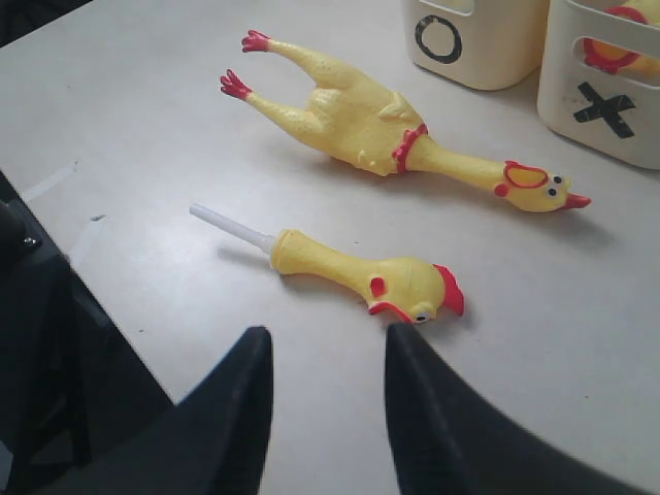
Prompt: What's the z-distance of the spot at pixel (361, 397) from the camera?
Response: 15.1 inches.

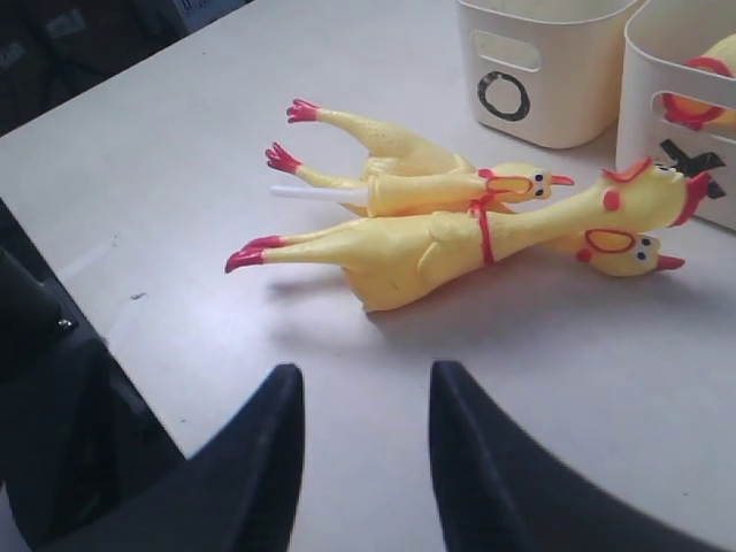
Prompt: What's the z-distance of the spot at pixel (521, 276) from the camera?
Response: 19.1 inches.

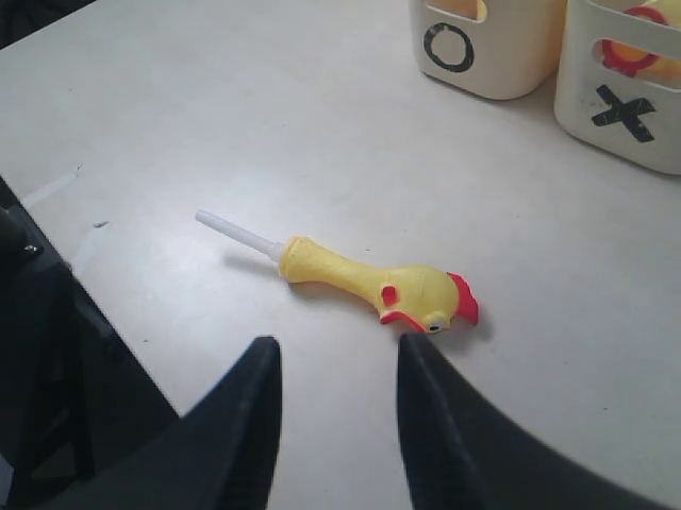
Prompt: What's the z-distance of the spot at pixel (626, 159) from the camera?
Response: 19.3 inches.

